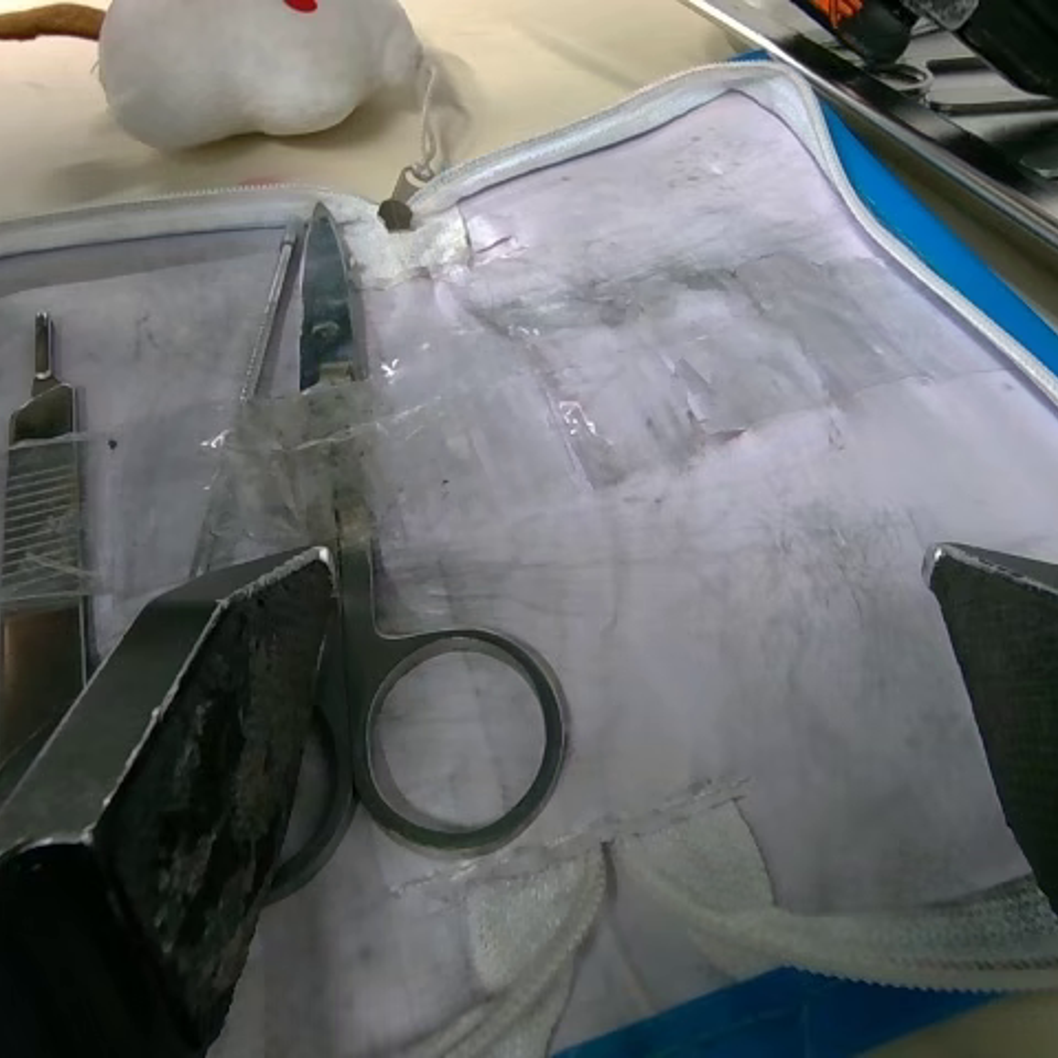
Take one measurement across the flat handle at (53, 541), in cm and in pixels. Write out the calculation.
Physical size ≈ 1.1 cm
Opposite edges: (4, 540), (87, 543)
Size in the image = √((87 - 4)² + (543 - 540)²) = 83 px
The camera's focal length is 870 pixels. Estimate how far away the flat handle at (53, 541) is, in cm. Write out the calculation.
Depth = focal length · physical size / size in the image = 870 · 1.1 / 83 = 11.5 cm
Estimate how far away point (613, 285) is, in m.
0.146
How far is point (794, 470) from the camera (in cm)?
11.5
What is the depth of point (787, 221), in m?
0.154
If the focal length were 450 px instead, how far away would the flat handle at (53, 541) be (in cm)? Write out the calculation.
Depth = focal length · physical size / size in the image = 450 · 1.1 / 83 = 6.0 cm
